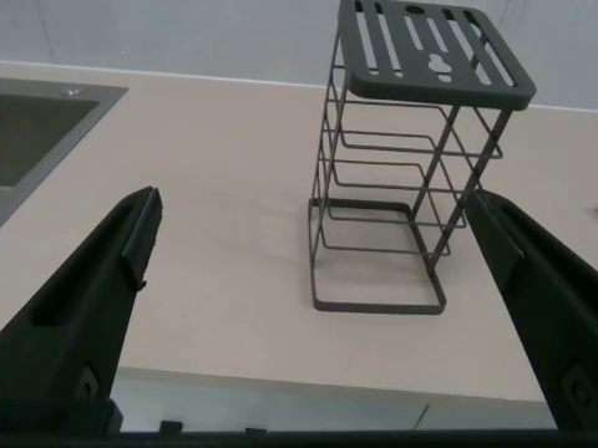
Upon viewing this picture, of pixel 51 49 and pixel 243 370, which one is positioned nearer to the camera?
pixel 243 370

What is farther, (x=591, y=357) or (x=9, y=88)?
(x=9, y=88)

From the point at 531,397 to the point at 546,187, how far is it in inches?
12.94

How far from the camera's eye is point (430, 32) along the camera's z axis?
0.288 meters

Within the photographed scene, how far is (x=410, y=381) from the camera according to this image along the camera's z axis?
306 mm

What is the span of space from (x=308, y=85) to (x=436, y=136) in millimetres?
250

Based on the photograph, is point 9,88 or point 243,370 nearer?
point 243,370

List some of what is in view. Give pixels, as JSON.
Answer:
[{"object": "rack", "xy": [414, 137]}]

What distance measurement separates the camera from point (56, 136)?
0.642 m

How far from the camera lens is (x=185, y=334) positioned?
32.0 centimetres

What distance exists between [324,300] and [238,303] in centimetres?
7.4

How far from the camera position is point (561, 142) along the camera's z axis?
651 millimetres

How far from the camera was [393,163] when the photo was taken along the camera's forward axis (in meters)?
0.551

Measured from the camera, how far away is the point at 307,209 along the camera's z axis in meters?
0.457

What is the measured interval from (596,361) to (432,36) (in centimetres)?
25.9

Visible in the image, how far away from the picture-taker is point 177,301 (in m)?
0.344

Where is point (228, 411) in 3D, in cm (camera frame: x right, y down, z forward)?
(-6.0, 16.0, 34.3)

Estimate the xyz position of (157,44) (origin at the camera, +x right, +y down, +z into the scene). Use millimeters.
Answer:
(-244, -308, 702)
